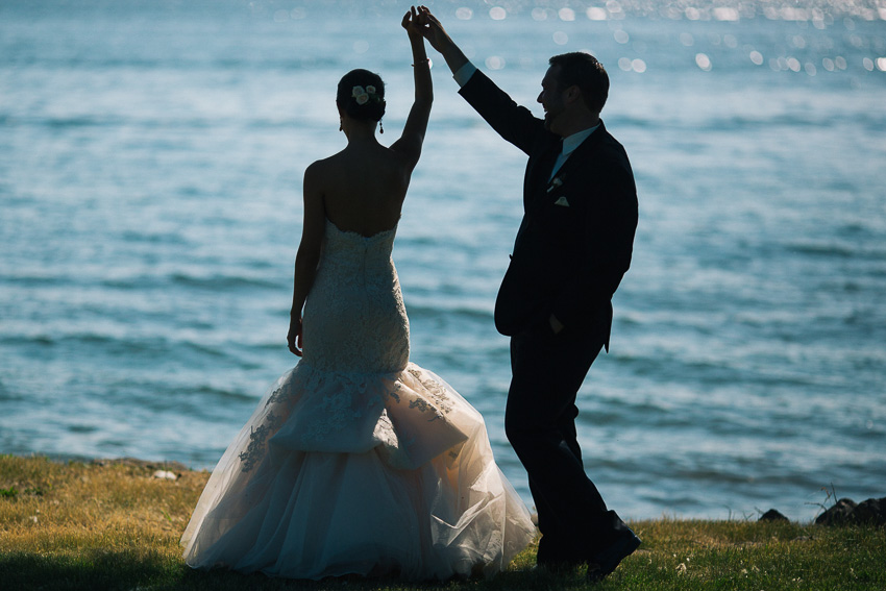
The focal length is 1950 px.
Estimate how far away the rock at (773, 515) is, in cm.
1417.2
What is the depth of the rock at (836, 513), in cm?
1312.5
